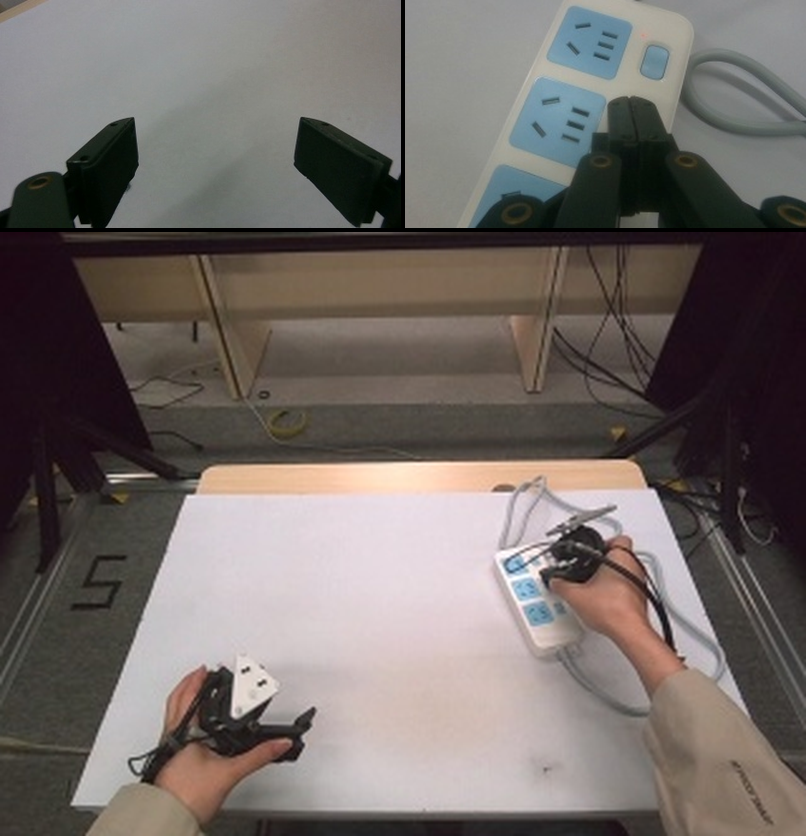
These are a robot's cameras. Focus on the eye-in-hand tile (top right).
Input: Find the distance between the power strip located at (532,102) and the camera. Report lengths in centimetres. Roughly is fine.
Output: 12 centimetres
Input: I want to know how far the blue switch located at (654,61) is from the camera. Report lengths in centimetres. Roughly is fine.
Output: 13 centimetres
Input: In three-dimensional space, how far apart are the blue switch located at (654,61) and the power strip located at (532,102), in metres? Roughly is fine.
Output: 0.06 metres
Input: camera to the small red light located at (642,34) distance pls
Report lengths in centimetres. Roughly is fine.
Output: 13 centimetres
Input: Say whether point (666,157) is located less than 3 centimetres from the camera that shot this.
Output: no
